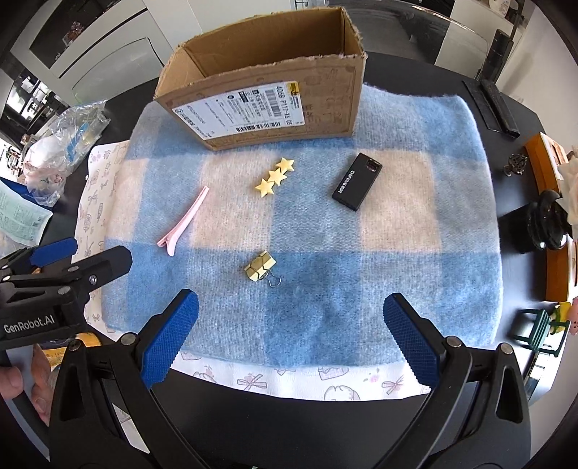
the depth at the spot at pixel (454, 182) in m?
Around 0.228 m.
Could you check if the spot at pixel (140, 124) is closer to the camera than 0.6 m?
Yes
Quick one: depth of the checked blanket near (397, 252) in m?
That's 0.224 m.
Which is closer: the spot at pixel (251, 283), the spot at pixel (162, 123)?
I'd say the spot at pixel (251, 283).
